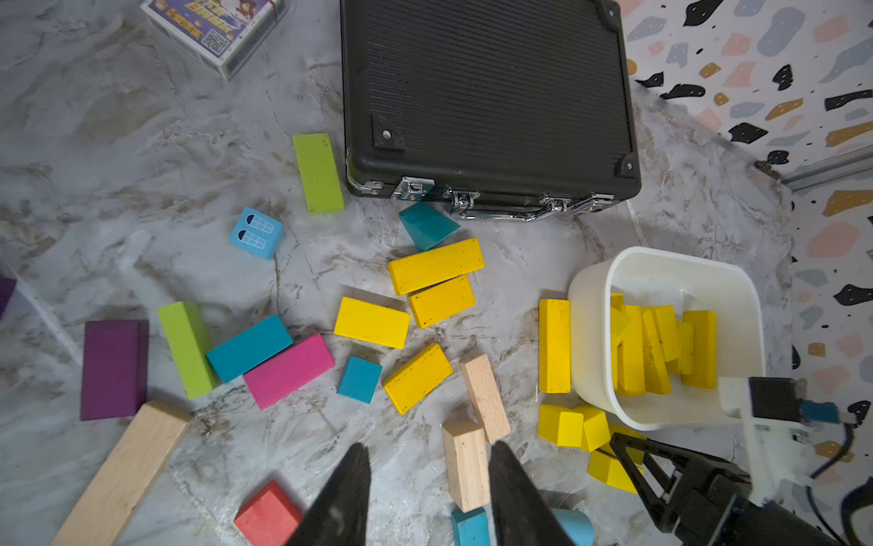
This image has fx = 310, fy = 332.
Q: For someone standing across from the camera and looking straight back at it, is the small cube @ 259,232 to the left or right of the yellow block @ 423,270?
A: right
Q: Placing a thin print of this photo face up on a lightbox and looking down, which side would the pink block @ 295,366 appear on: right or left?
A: left
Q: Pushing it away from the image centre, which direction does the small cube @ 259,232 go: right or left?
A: left
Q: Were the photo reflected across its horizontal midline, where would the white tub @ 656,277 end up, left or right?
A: right
